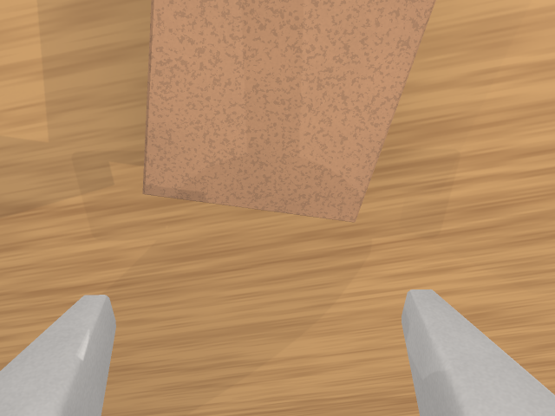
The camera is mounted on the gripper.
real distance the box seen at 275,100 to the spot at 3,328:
17.9 cm
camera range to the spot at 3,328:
24.5 cm
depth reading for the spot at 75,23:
16.0 cm
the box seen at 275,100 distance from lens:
14.8 cm
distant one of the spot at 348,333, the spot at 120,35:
The spot at 348,333
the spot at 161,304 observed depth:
23.7 cm
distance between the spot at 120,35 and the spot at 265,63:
5.1 cm
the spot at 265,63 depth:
14.1 cm
